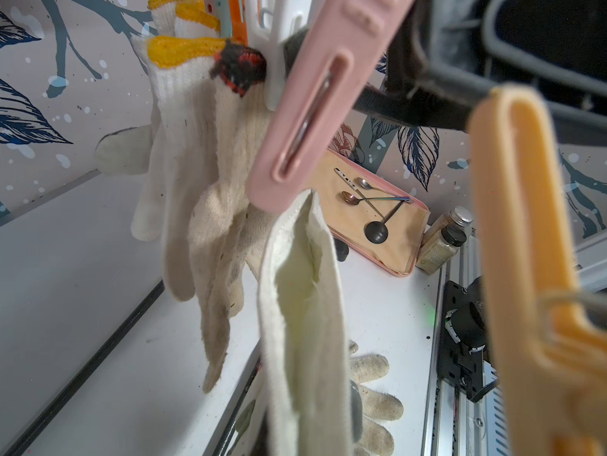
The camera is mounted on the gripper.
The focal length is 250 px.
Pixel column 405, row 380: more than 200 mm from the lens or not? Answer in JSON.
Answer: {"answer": true}
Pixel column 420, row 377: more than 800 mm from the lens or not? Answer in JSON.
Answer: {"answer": false}
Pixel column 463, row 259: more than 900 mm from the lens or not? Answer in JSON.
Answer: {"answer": false}
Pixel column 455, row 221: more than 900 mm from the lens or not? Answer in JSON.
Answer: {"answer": false}
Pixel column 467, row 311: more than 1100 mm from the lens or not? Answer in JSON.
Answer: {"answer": false}
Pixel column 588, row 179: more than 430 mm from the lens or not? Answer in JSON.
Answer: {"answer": true}
